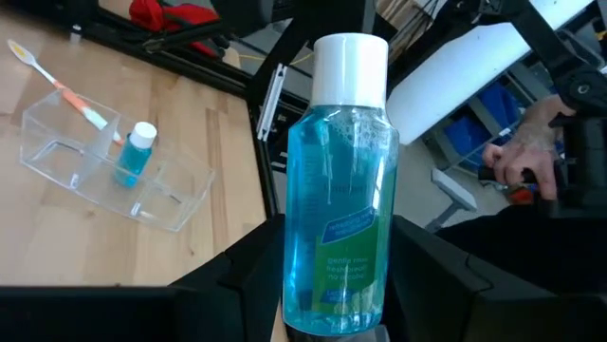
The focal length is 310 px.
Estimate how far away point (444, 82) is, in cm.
288.3
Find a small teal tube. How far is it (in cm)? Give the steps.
Position in the image: (136, 151)
Edges: (123, 149), (148, 158)
Span in pixels = √((148 - 123)² + (158 - 149)²) = 27 px
Actual span ≈ 2.9 cm
Distance = focal length · actual span / span in pixels = 310 · 2.9 / 27 = 33.3 cm
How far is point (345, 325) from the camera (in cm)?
9.5
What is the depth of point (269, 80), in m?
0.622
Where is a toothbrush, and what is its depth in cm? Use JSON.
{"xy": [75, 99], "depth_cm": 40.9}
